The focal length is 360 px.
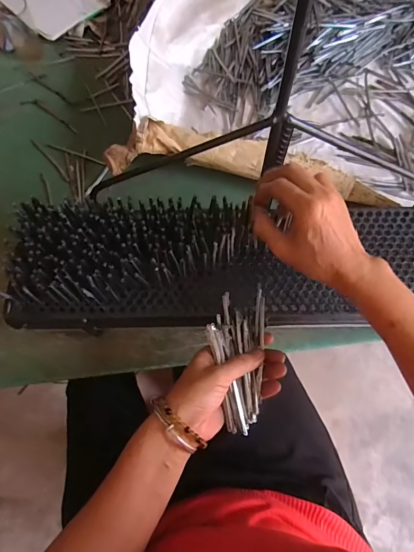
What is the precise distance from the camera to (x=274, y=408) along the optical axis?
484 mm

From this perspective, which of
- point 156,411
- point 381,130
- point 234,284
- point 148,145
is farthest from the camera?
point 381,130

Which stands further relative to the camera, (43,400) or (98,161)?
(43,400)

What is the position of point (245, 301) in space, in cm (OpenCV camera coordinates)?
(4.6, 3.0, 42.1)

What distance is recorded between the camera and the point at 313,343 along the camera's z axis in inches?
18.87

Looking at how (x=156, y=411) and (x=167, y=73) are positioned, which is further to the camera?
(x=167, y=73)

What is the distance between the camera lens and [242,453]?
0.473m

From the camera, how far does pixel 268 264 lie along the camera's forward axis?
0.429 metres

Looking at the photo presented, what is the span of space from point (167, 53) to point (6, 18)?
29.4cm

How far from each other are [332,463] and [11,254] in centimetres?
46.9

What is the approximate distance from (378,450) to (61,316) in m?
0.983

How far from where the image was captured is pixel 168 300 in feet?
1.366

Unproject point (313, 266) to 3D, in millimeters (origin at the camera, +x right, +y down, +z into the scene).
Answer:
(97, -9, 324)

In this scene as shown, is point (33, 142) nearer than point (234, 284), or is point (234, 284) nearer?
point (234, 284)

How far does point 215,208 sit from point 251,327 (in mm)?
142

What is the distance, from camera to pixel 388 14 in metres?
0.636

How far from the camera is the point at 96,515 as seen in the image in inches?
12.04

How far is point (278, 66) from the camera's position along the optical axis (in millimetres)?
610

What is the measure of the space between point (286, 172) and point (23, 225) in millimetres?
292

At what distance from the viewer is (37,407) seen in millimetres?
1020

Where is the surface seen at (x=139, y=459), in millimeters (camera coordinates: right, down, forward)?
(-61, 164, 322)

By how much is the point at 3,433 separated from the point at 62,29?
1.014m

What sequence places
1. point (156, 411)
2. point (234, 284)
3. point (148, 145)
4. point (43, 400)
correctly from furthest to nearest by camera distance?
point (43, 400) > point (148, 145) > point (234, 284) > point (156, 411)
